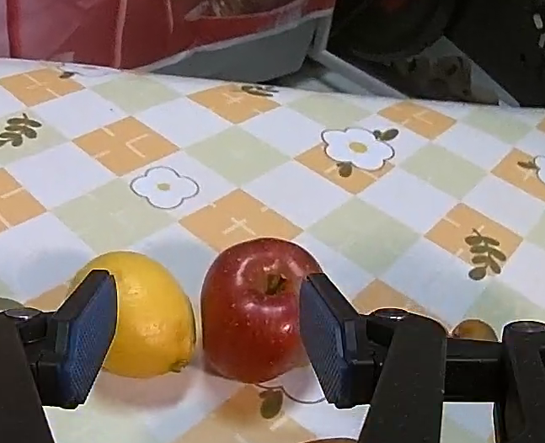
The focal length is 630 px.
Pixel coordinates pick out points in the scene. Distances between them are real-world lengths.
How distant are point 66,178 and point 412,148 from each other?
26.4 centimetres

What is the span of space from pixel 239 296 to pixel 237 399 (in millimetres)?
58

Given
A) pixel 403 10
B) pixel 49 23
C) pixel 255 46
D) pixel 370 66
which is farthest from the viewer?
pixel 370 66

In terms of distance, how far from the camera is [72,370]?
105mm

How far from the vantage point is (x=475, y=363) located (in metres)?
0.101

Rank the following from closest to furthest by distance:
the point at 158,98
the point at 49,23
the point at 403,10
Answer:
1. the point at 158,98
2. the point at 49,23
3. the point at 403,10

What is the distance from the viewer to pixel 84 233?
14.31 inches

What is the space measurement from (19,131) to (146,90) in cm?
11.4

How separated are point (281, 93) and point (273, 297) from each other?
28.8 cm

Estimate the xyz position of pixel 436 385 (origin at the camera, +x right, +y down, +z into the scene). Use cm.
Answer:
(2.4, 2.4, 8.6)

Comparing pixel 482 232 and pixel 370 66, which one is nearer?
pixel 482 232

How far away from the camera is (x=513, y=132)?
53.4cm

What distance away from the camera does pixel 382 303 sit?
361mm

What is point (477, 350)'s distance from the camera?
103mm

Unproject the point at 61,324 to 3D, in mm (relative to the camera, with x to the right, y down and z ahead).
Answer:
(-38, 20, 111)

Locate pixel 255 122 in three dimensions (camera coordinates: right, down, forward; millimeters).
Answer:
(-13, -76, 484)

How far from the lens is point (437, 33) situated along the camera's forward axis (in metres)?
1.369

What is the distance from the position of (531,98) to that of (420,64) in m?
0.298

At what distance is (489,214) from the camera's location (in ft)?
1.445

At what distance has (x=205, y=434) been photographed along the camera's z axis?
0.924 feet

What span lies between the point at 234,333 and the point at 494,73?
122.4cm

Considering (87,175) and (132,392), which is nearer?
(132,392)

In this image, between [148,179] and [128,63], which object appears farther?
[128,63]
